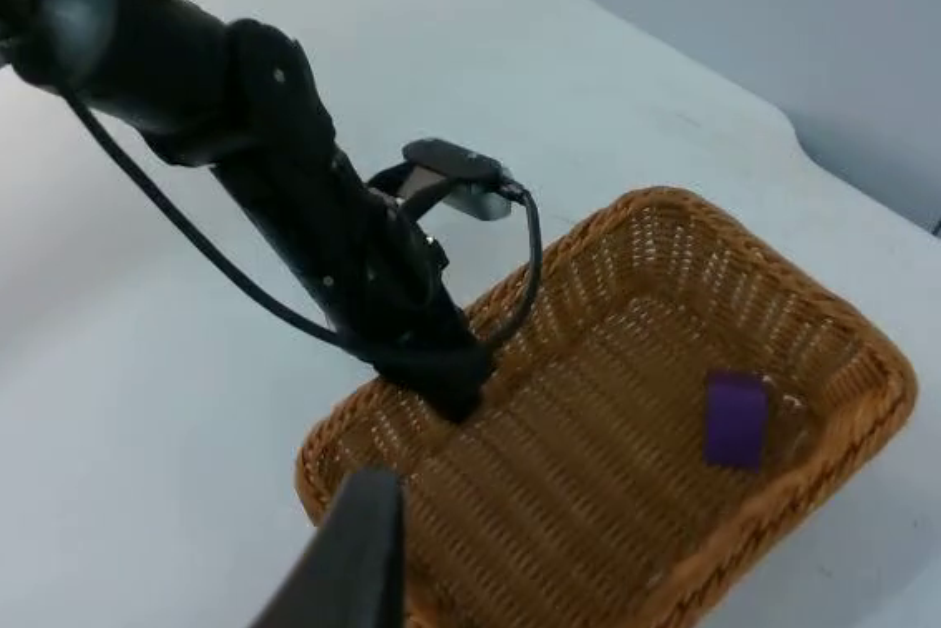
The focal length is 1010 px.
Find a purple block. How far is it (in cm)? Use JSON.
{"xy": [736, 404], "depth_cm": 58.5}
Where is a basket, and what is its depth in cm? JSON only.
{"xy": [570, 509], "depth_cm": 58.5}
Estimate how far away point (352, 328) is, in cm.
50.5
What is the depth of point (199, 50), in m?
0.410
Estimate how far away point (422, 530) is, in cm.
58.1
